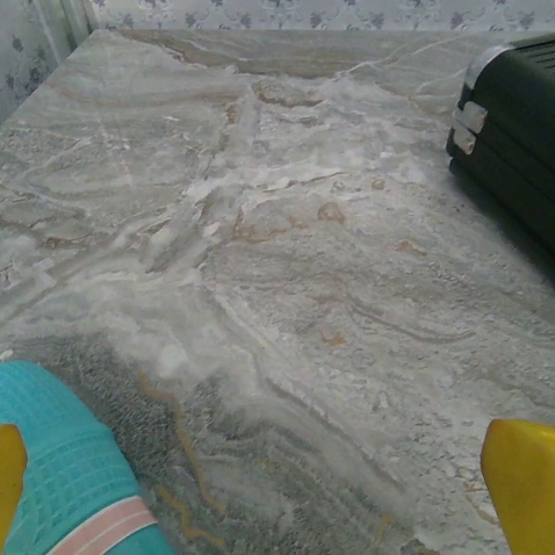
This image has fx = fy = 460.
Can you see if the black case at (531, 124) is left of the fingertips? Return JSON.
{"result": false}
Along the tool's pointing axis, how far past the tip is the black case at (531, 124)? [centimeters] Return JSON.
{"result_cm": 11.5}
